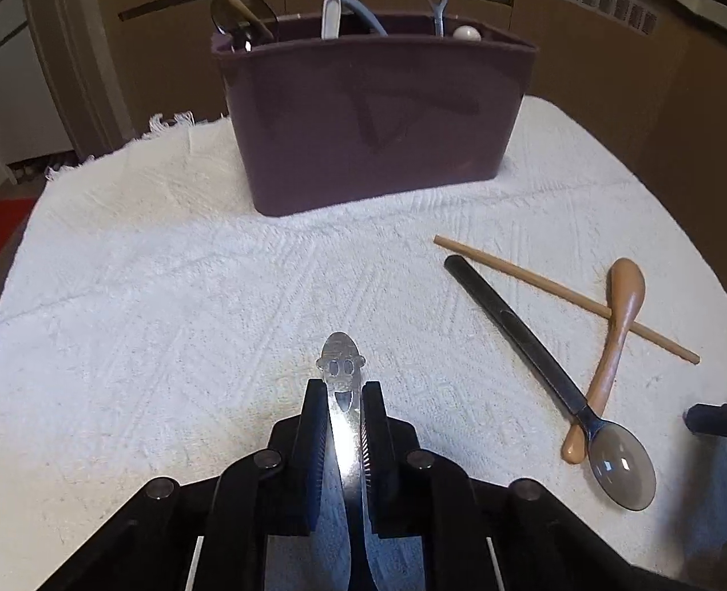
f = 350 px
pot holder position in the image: No pot holder in view
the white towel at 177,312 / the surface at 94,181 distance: 7.5 in
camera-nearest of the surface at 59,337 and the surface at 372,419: The surface at 372,419
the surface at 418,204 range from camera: 8.5 in
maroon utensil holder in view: Yes
